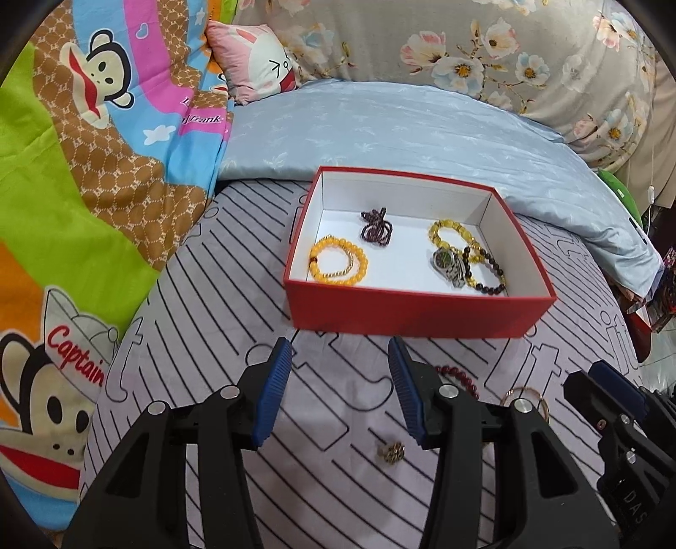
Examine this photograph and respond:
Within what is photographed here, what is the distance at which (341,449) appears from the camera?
0.156m

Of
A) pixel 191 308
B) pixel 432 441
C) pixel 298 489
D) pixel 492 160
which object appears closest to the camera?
pixel 432 441

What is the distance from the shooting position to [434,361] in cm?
20.1

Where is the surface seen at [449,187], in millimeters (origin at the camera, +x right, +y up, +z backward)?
(139, 108, -291)

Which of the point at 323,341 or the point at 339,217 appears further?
the point at 339,217

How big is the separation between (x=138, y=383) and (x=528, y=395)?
0.357 metres

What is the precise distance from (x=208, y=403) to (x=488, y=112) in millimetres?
1103

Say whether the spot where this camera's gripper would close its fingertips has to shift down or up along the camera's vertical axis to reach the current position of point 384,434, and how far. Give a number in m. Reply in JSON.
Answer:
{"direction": "down", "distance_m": 0.083}

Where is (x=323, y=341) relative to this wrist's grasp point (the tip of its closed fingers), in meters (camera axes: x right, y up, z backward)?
(-0.012, -0.022, -0.083)

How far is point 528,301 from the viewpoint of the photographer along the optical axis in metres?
0.163

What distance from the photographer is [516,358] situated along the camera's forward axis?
0.197m

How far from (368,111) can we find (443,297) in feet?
1.927

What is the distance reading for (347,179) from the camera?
11.81 inches

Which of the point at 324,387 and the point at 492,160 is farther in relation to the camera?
the point at 492,160

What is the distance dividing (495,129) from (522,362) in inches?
29.94

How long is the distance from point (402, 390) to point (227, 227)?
29.3 cm

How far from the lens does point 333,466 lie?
0.147 m

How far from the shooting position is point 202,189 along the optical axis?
0.343 meters

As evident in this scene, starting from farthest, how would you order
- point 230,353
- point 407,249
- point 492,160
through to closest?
point 492,160, point 407,249, point 230,353

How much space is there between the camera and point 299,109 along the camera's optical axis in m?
0.572

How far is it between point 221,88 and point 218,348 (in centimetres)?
68.6

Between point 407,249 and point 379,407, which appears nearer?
point 379,407

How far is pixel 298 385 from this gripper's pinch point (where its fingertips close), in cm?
8.2

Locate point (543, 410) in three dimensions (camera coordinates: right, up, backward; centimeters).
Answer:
(19.0, -12.6, -16.0)

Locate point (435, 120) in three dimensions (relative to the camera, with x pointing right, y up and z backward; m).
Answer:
(0.260, 0.409, -0.571)

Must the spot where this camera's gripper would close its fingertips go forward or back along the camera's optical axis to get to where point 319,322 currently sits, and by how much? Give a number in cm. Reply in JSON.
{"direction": "forward", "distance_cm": 7.6}

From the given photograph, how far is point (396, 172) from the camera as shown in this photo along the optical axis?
28.7cm
